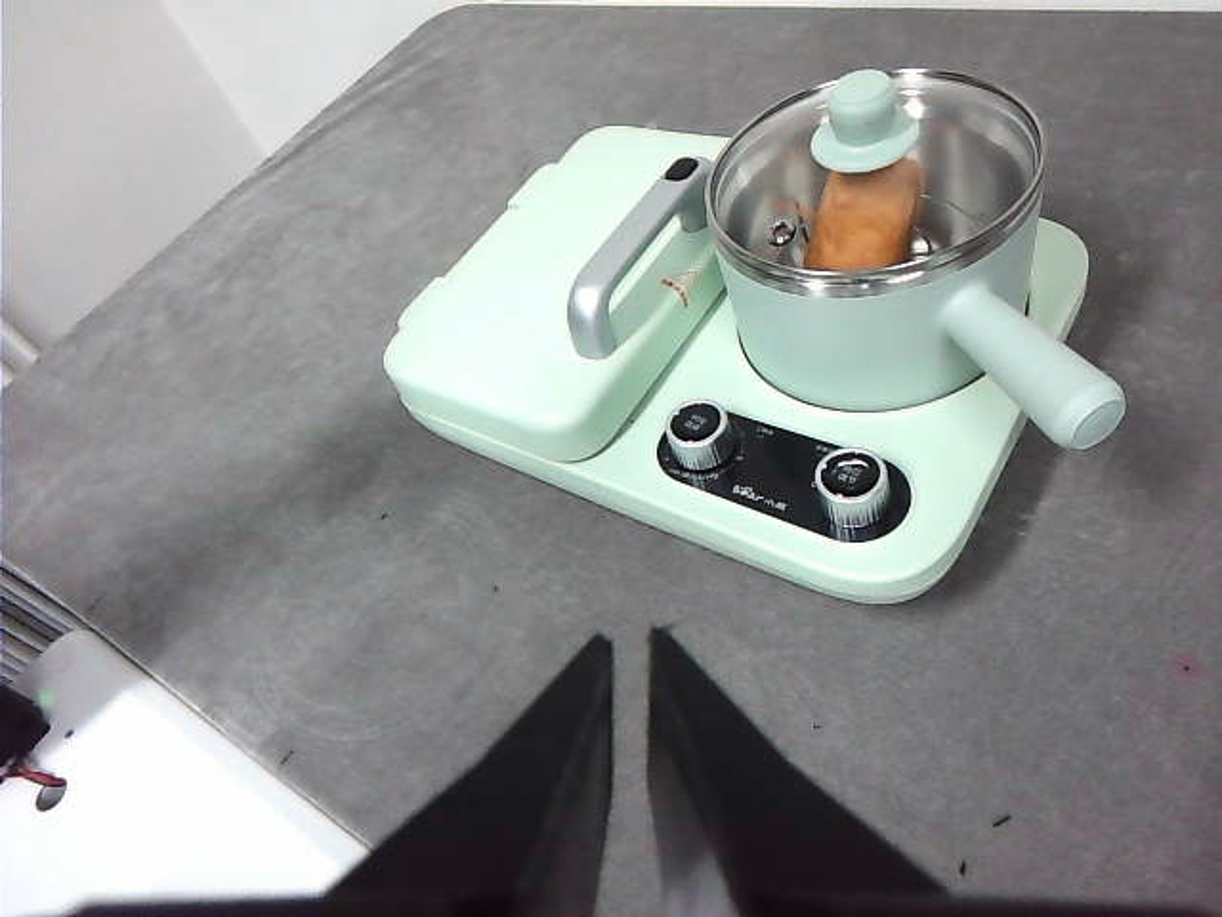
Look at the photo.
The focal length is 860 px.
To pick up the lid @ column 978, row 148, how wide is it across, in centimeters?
9.6
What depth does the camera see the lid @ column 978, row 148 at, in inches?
16.5
